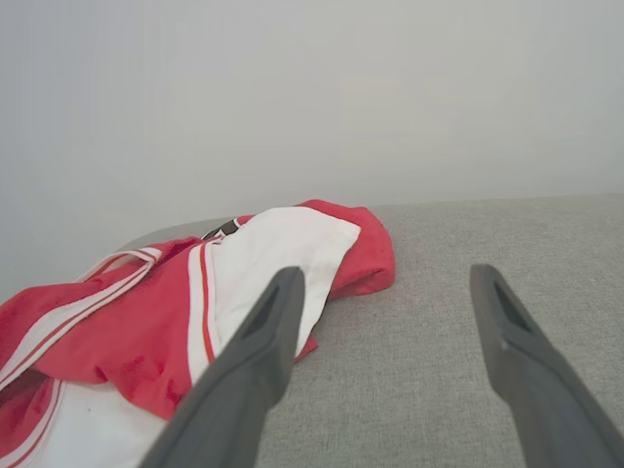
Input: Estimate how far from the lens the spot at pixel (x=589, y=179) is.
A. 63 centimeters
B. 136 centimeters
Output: A.
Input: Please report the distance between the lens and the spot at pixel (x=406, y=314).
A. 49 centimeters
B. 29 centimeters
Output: B.
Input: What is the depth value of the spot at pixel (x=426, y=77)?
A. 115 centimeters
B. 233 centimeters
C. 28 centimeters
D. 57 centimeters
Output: D.
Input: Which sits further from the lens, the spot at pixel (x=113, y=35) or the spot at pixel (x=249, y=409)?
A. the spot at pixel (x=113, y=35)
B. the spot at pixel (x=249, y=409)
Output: A.
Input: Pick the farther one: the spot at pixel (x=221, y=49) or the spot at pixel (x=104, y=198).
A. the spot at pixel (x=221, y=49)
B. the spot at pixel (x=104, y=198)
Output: B.
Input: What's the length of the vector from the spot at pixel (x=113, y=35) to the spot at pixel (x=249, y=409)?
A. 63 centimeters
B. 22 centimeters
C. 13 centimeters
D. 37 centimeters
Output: A.
